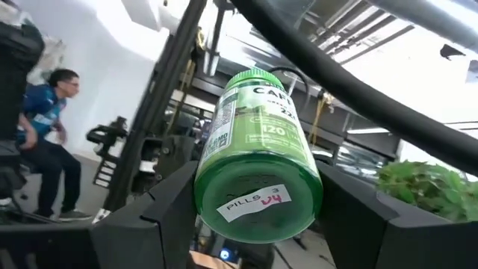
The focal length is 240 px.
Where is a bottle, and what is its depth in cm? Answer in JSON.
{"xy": [258, 184], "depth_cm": 8.6}
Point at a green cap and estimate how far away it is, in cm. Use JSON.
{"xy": [255, 73], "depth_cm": 14.2}
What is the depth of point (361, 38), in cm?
313.1
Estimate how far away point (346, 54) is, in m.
3.419
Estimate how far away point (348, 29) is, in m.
3.142
